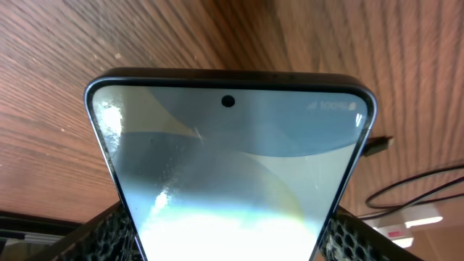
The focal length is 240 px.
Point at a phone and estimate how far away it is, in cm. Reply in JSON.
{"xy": [230, 144], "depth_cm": 6.8}
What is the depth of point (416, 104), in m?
0.16
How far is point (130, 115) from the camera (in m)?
0.07
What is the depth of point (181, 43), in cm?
10.8
